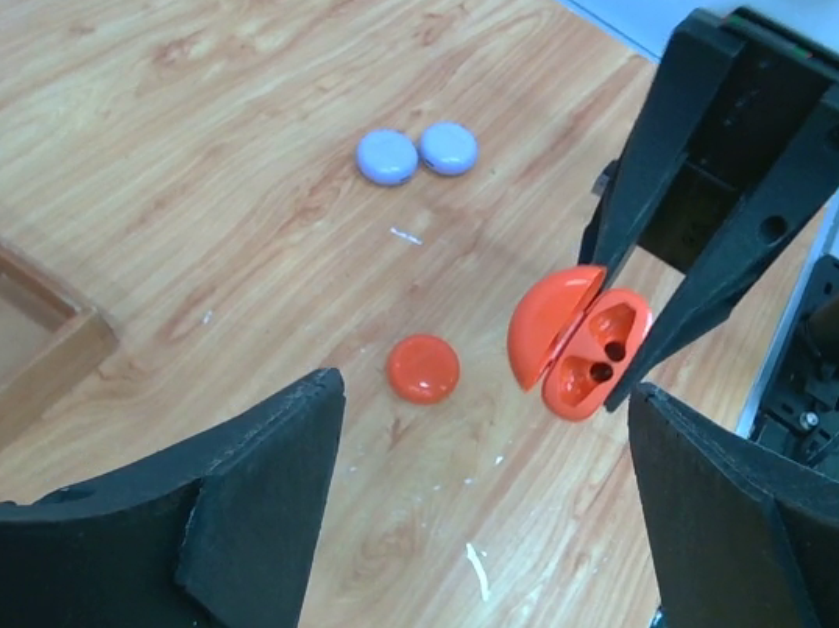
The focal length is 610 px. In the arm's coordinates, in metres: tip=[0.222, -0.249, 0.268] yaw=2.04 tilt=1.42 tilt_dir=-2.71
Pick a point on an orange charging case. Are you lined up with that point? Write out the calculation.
Orange charging case: at (576, 337)
Where the gripper would land, going straight down: (386, 559)
Offset right in the picture ≈ 0.037 m
Offset up in the picture ≈ 0.035 m
Picture right, in the arm's axes = (cos(yaw), sin(yaw)) = (cos(2.04), sin(2.04)) = (-0.452, 0.892)
Picture up, in the arm's axes = (-sin(yaw), cos(yaw)) = (-0.892, -0.452)
Move = offset right × picture right + offset up × picture up = 0.037 × (-0.452, 0.892) + 0.035 × (-0.892, -0.452) = (-0.048, 0.017) m
Goal = tip + move = (0.222, -0.249) + (-0.048, 0.017) = (0.174, -0.232) m
Length of the move = √((-0.048)² + 0.017²) = 0.051 m
Lined up (within 0.02 m)? 0.051 ≥ 0.02, so no
